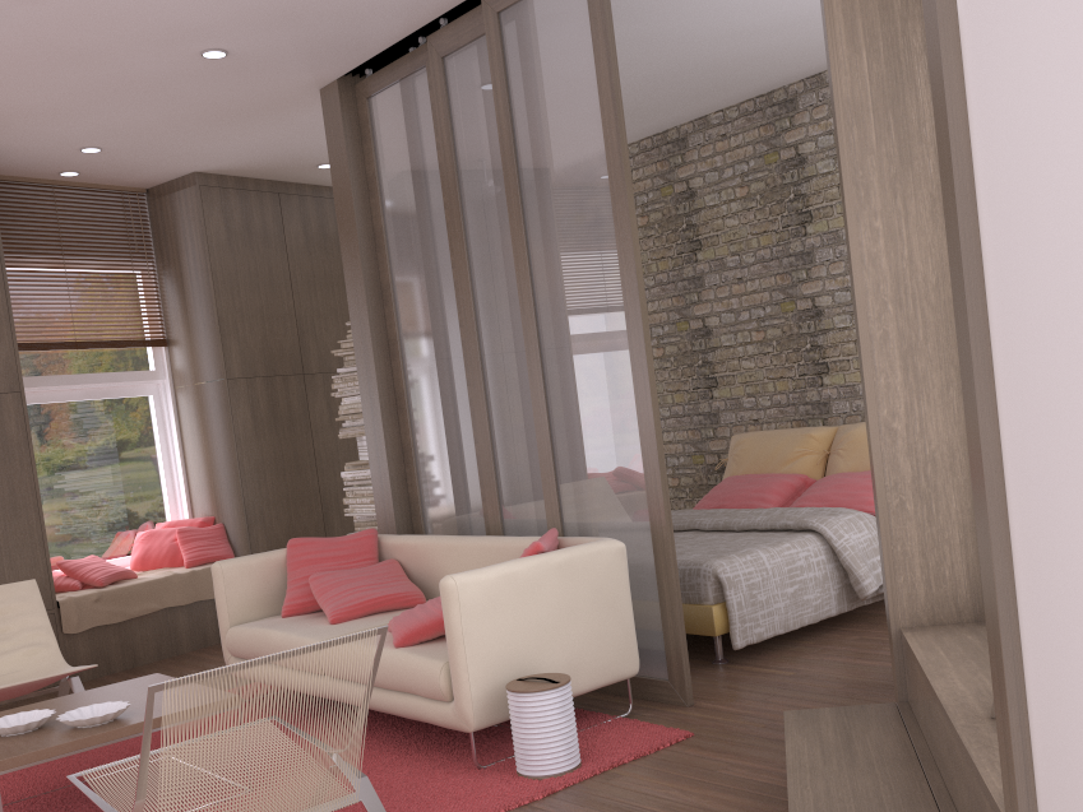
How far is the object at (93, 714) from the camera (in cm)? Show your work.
Opposite edges: (58, 720), (129, 703)
Physical span ≈ 26.4 cm
Span in pixels = sqrt((129 - 58)^2 + (720 - 703)^2) = 73 px
Focal length ≈ 1130 px
Distance from the camera = focal length * physical span / span in pixels = 1130 * 26.4 / 73 = 408.7 cm
